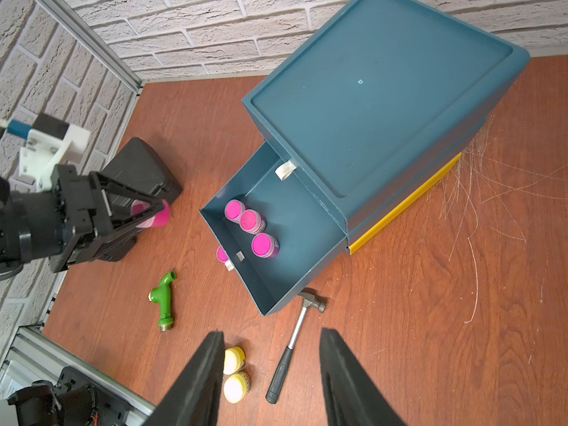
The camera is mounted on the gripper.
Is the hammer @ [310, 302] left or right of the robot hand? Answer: Right.
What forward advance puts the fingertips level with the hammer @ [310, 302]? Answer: 22.3cm.
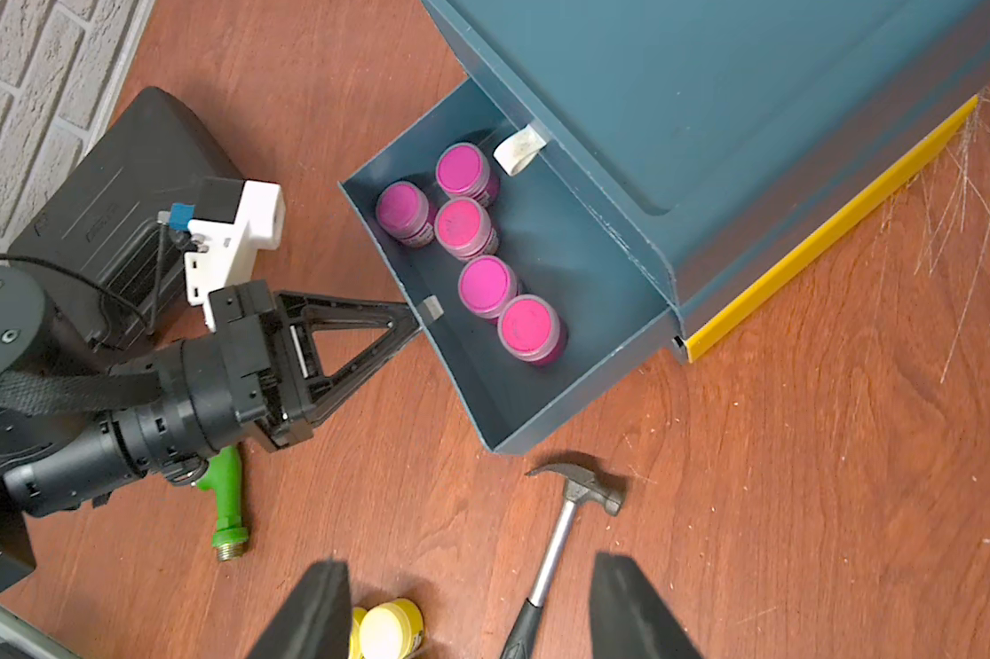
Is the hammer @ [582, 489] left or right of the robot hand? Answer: Right.
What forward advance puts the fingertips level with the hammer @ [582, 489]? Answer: 22.3cm.
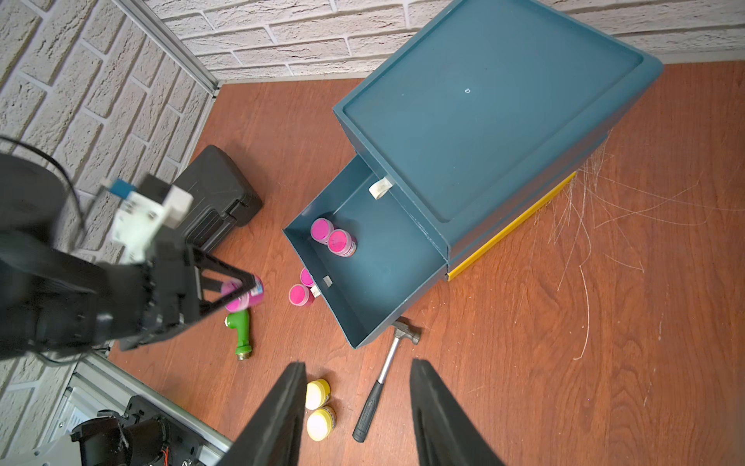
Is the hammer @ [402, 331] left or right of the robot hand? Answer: Right.
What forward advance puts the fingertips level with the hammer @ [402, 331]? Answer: 22.2cm.
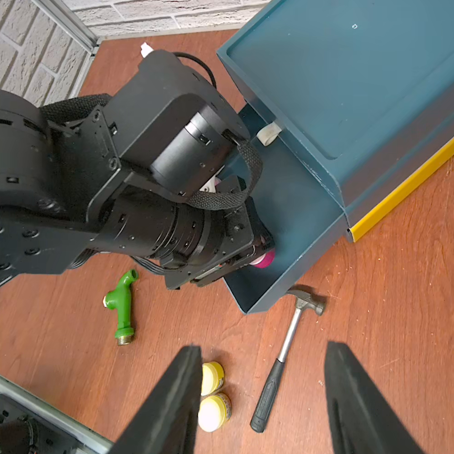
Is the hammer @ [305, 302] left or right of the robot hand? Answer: Right.
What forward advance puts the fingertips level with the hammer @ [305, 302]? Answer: 23.3cm.
